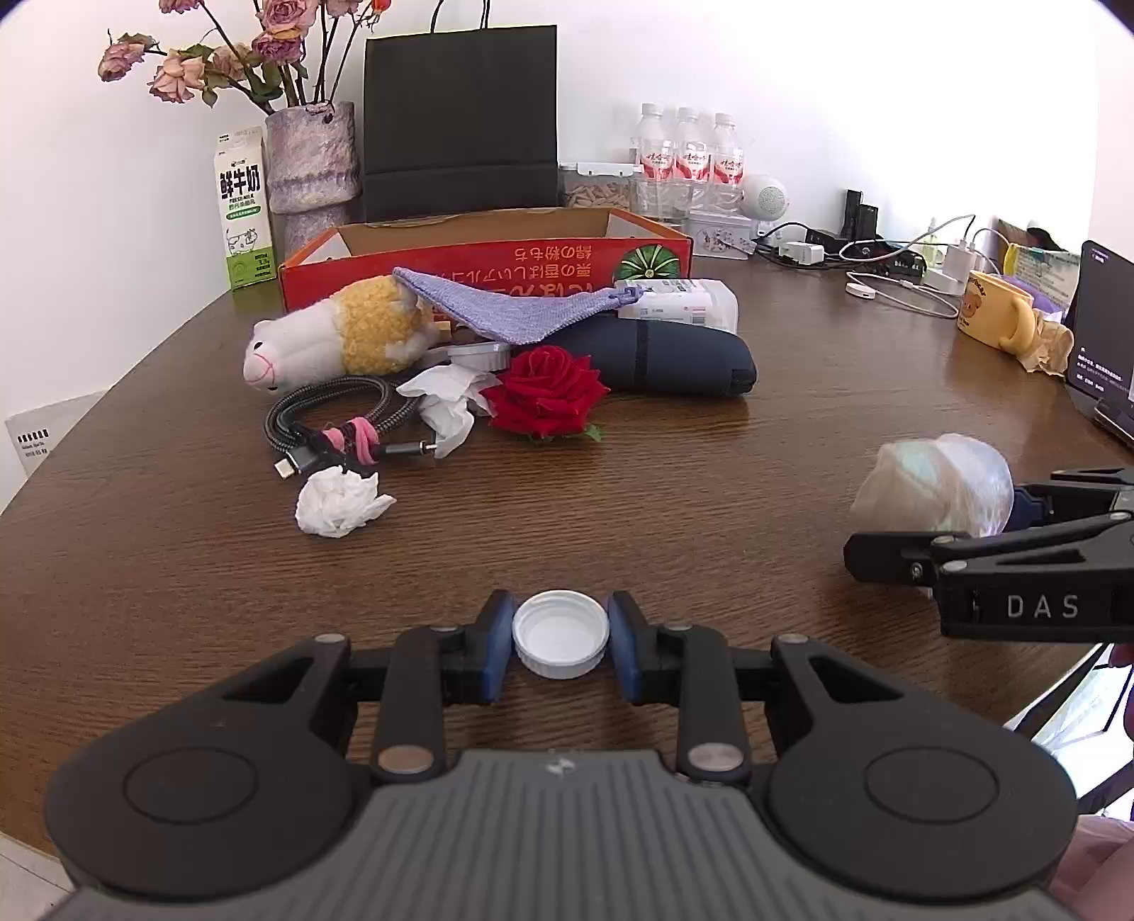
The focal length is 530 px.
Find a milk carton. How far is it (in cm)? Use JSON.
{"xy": [246, 228], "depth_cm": 58.2}
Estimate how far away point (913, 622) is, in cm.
16.6
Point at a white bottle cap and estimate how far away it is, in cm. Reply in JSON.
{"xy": [560, 631], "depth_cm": 14.4}
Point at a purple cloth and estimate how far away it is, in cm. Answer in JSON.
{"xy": [521, 321], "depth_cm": 27.9}
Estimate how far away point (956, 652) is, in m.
0.151
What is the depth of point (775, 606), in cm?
17.7
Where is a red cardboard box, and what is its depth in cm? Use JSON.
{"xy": [525, 251], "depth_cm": 37.1}
